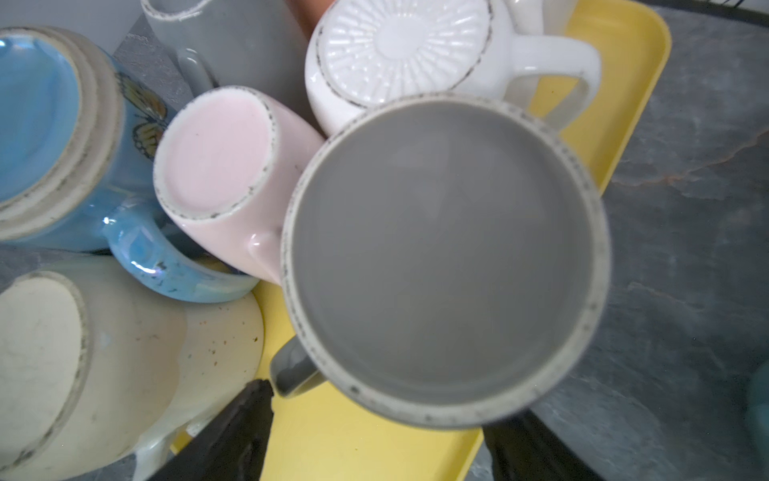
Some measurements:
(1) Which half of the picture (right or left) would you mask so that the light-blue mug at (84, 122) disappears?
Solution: left
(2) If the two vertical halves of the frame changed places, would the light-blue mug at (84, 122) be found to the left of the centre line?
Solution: no
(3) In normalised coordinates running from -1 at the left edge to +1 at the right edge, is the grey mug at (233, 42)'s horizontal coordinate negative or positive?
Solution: negative
